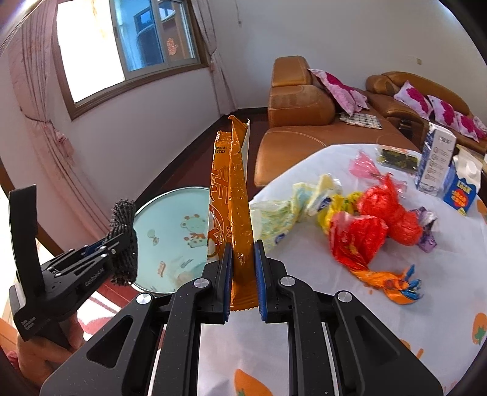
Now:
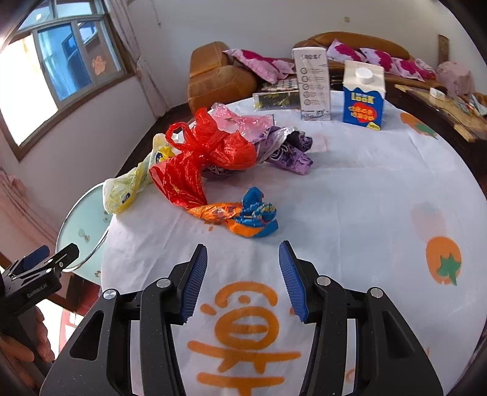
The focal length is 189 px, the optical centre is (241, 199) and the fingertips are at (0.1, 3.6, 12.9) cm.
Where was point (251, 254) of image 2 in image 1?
[400, 318]
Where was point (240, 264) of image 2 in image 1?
[392, 325]
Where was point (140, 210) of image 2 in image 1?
[292, 255]
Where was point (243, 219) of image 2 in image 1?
[408, 292]
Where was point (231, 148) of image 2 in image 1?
[410, 228]
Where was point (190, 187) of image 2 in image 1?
[365, 251]
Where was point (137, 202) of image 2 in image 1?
[281, 242]
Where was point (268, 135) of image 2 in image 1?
[419, 215]
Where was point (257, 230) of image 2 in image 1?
[411, 301]
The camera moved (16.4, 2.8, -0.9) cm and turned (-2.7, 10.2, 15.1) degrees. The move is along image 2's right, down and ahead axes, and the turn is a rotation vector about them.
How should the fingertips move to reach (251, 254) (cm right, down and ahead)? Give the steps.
In image 1: (400, 318)
Lens distortion: too large to triangulate
Depth by eye ≈ 15.8 cm
Right of the camera = (x - centre x) × depth / focal length = (251 - 241) × 15.8 / 189 = 0.8 cm
Down from the camera = (y - centre y) × depth / focal length = (254 - 199) × 15.8 / 189 = 4.6 cm
From the fingertips = (right, down, depth) - fingertips = (0.8, 4.6, 15.8) - (0.1, 3.6, 12.9) = (0.7, 1.0, 2.9) cm
Between the fingers? no
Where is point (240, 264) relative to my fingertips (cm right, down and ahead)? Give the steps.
In image 1: (392, 325)
Lens distortion: too large to triangulate
Depth by eye ≈ 15.4 cm
Right of the camera ≈ -0.1 cm
Down from the camera ≈ 5.5 cm
From the fingertips = (right, down, depth) - fingertips = (-0.1, 5.5, 15.4) - (0.1, 3.6, 12.9) = (-0.2, 1.9, 2.5) cm
Between the fingers? no
